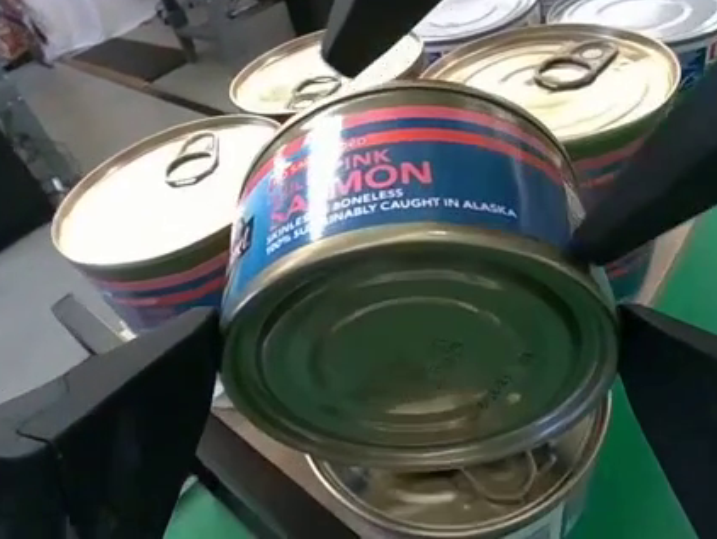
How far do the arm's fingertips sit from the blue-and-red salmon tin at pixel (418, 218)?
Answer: 3.4 centimeters
